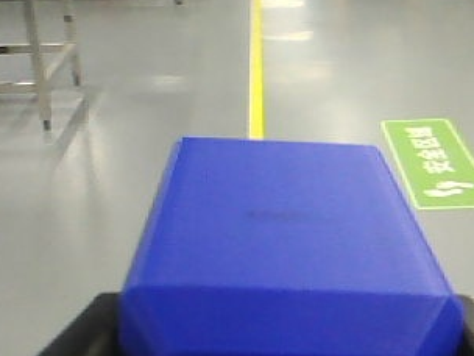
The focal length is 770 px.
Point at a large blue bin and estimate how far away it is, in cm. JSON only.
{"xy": [290, 306], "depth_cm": 10.8}
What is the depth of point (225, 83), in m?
3.526
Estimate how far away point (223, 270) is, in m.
0.112
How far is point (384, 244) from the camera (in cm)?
12.5
